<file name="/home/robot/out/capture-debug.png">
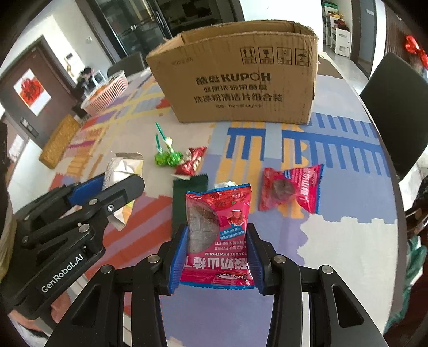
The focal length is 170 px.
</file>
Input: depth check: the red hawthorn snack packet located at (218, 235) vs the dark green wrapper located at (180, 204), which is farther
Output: dark green wrapper
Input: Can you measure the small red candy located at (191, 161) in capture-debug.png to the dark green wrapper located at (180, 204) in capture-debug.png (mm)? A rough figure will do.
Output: 61
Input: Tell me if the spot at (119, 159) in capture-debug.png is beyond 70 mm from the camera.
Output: Yep
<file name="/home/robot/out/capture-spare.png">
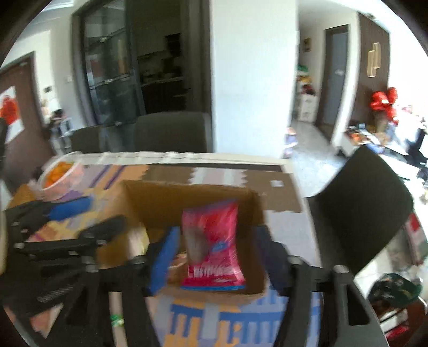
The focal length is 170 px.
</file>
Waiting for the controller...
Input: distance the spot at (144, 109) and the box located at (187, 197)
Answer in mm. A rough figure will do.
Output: 1532
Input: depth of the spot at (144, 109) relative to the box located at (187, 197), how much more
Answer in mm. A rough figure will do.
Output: 1149
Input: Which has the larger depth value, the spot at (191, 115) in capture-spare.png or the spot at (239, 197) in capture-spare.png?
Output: spot at (191, 115) in capture-spare.png
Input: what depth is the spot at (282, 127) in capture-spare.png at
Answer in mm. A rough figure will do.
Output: 1210
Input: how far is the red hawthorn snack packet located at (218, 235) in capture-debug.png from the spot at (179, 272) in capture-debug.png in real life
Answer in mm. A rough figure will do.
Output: 40
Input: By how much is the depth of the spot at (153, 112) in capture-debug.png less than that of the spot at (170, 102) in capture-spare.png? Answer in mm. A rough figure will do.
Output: 2677
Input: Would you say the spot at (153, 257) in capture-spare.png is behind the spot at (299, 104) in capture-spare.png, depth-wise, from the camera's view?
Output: Nope
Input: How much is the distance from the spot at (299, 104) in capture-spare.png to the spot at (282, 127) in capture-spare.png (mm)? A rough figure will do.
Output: 2256
